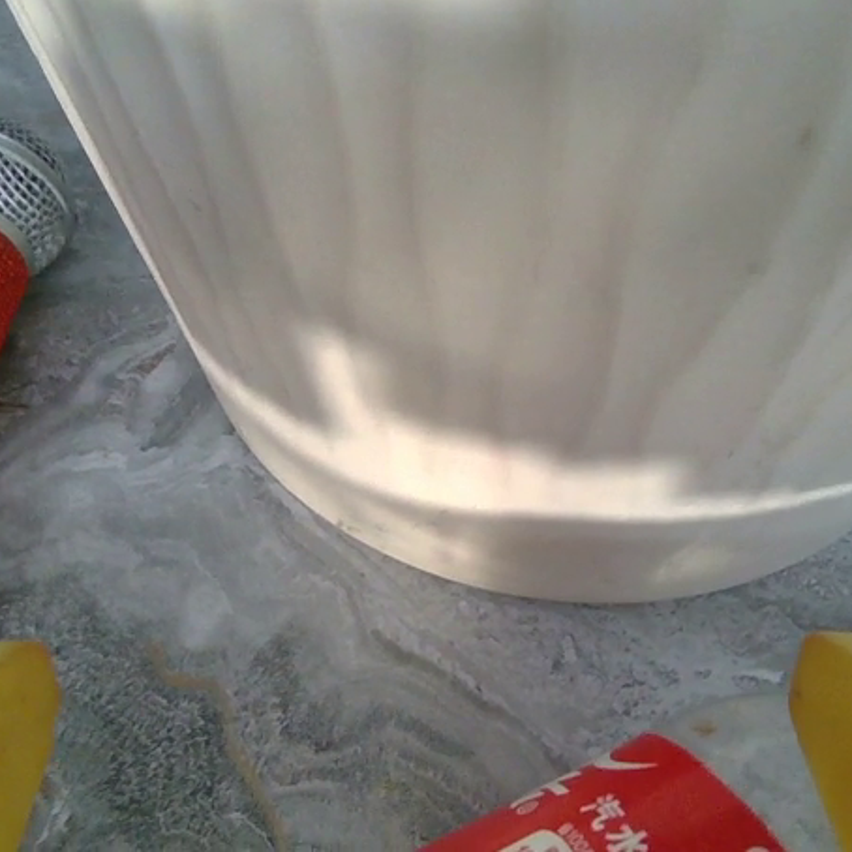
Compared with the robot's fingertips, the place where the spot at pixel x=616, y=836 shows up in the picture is lower.
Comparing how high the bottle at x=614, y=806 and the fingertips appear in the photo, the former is lower.
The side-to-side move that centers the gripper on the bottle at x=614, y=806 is 3 centimeters right.
